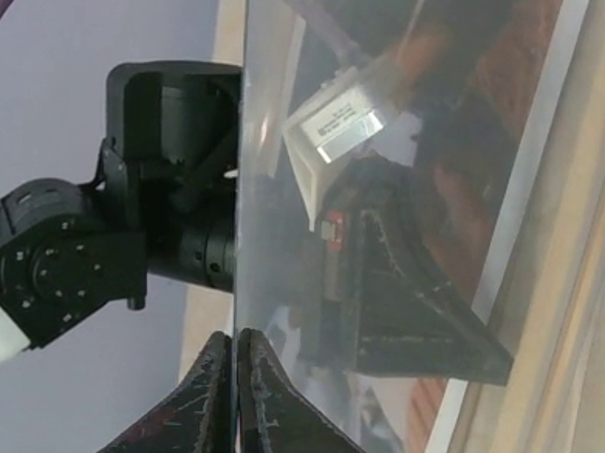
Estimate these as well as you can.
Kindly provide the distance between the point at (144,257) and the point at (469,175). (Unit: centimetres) 19.6 cm
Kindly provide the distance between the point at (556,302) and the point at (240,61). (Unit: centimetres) 45.1 cm
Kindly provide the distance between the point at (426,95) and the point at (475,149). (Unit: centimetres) 6.3 cm
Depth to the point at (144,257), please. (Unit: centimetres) 33.1 cm
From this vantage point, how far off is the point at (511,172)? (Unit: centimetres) 37.5 cm
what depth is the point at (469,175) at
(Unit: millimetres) 402 mm
